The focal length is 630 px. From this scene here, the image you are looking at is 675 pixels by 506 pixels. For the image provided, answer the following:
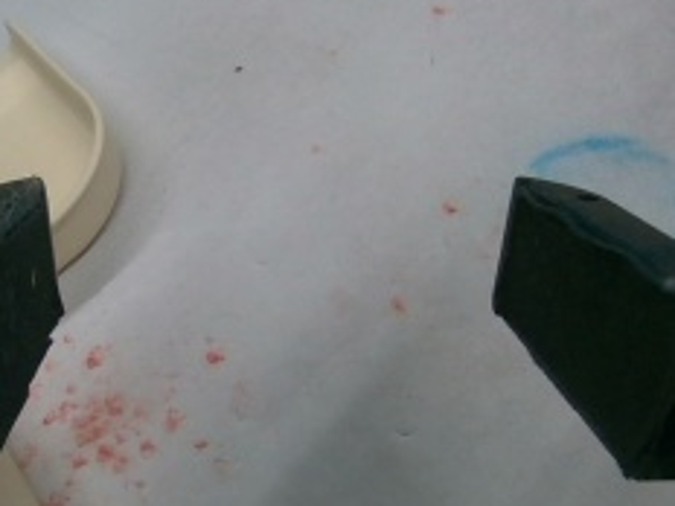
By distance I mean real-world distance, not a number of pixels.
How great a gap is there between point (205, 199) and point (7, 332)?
9.7cm

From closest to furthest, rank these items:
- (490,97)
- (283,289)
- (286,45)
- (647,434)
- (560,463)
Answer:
(647,434), (560,463), (283,289), (490,97), (286,45)

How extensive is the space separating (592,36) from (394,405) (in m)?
0.117

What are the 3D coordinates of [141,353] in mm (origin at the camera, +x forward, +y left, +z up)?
(154, 50, -25)

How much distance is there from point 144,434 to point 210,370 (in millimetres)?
22

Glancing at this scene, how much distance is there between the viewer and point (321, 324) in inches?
6.00

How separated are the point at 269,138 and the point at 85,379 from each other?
0.085 meters

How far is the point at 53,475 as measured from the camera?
0.141 m

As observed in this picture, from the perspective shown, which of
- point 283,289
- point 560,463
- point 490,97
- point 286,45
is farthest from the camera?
point 286,45

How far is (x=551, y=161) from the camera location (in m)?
0.167

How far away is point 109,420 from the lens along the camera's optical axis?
14.6 cm

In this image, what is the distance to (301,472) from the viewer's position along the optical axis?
13.6 cm

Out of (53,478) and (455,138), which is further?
(455,138)

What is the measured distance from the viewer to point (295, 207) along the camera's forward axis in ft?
0.559

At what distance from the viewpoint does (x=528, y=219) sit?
0.338 feet

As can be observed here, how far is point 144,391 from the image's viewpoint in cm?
14.9

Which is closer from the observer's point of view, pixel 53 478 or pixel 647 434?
pixel 647 434

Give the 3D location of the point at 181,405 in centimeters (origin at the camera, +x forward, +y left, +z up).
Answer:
(14.6, 3.7, -3.6)

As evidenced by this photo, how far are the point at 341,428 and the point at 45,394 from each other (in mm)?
76

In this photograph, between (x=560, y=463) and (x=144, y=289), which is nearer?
(x=560, y=463)

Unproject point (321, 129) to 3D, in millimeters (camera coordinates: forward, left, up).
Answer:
(183, 5, 35)

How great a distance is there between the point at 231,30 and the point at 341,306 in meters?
0.111

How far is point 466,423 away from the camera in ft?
0.449
